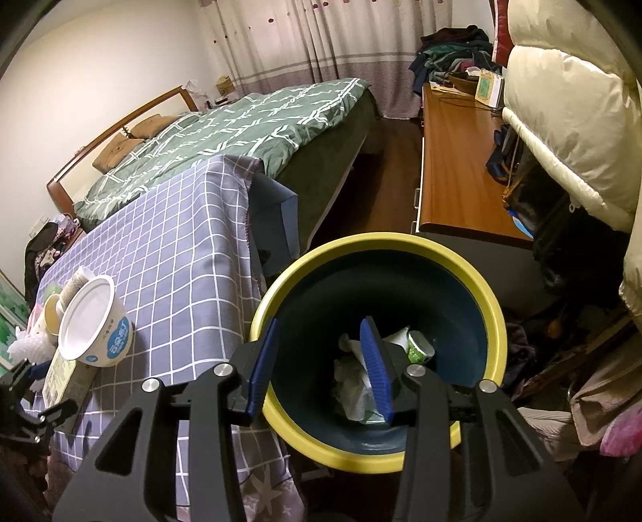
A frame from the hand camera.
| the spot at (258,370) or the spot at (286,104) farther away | the spot at (286,104) |
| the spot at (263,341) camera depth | 10 centimetres |
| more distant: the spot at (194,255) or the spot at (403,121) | the spot at (403,121) |
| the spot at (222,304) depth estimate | 19 centimetres |
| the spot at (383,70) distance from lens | 186 centimetres |
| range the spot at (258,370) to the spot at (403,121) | 283 centimetres |
